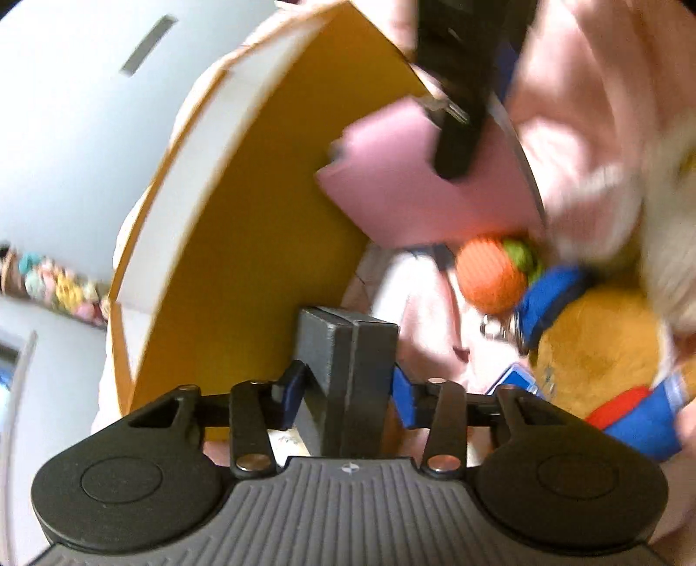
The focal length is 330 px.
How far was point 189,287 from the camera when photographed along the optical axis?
0.435ft

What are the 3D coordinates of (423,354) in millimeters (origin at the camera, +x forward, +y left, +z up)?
(161, -38, -34)

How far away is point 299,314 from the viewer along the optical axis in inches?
6.64

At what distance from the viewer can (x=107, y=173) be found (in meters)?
1.40

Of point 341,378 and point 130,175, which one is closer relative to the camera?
point 341,378

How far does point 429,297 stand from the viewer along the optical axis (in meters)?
0.17

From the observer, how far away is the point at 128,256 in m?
0.28

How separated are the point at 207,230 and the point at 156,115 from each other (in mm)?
1936

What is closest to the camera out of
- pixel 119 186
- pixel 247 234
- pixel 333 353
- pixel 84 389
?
pixel 333 353

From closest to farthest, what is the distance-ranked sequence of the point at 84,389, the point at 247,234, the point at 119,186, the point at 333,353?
the point at 333,353 → the point at 247,234 → the point at 84,389 → the point at 119,186

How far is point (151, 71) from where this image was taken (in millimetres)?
1266

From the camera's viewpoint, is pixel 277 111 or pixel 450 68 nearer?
pixel 450 68

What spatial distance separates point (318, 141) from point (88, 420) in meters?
1.57

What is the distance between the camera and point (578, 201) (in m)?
0.13

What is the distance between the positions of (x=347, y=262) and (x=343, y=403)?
3.66 inches

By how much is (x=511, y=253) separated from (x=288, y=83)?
0.13 m

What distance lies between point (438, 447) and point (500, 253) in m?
0.10

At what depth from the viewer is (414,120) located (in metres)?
0.11

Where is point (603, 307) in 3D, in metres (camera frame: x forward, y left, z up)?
(0.113, -0.114, -0.008)

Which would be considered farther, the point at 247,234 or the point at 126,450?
the point at 247,234

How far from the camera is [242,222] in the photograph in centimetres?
13.9

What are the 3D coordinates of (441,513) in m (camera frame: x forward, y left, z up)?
(0.046, -0.016, -0.040)
